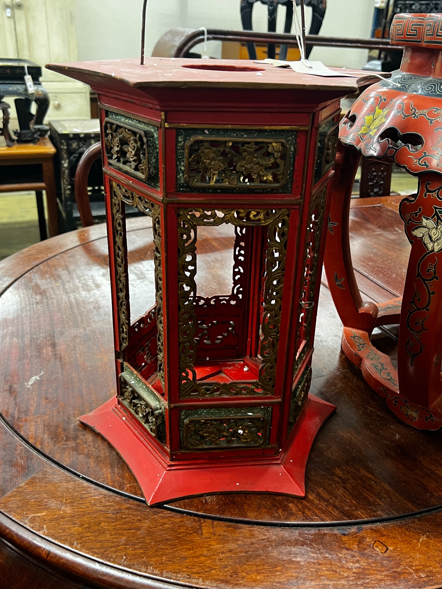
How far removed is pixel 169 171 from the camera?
52 centimetres

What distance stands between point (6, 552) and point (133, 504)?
0.15m

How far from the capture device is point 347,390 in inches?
34.8

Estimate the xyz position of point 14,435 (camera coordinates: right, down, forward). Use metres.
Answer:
(-0.30, 0.20, 0.73)

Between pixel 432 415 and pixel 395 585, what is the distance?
0.98ft

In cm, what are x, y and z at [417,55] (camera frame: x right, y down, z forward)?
(27, -33, 71)

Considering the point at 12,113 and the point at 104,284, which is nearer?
the point at 104,284

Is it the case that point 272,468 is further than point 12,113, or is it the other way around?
point 12,113

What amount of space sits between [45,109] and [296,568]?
2865 mm

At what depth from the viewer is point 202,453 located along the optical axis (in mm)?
677

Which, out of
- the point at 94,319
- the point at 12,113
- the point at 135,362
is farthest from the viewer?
the point at 12,113

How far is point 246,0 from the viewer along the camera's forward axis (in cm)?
308

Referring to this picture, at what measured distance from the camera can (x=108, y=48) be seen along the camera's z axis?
413 cm

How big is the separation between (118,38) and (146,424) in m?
4.16

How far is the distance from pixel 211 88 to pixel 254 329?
0.55m

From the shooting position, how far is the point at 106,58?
4398 millimetres

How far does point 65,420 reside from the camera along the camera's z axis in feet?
2.53

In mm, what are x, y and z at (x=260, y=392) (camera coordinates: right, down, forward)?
(52, 128, 669)

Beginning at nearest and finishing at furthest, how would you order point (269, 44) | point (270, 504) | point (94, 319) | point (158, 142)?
point (158, 142), point (270, 504), point (94, 319), point (269, 44)

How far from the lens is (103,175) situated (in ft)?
2.14

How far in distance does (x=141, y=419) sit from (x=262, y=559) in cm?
25

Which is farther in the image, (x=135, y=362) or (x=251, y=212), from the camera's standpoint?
(x=135, y=362)

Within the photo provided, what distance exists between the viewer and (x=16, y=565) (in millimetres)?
585
